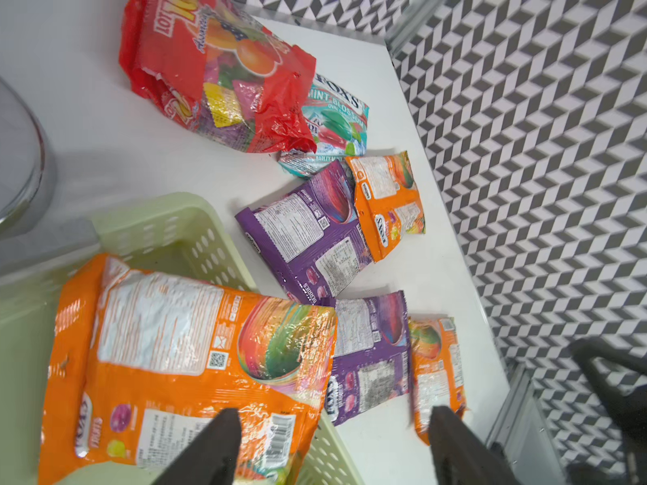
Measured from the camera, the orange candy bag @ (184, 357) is 176 millimeters away.
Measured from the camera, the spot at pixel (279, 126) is 308 millimeters away.
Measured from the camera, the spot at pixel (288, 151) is 354 millimeters away.
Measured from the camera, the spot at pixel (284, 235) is 315 millimeters away.
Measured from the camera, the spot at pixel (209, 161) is 298 millimeters away.
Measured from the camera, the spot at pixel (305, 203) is 344 millimeters away.
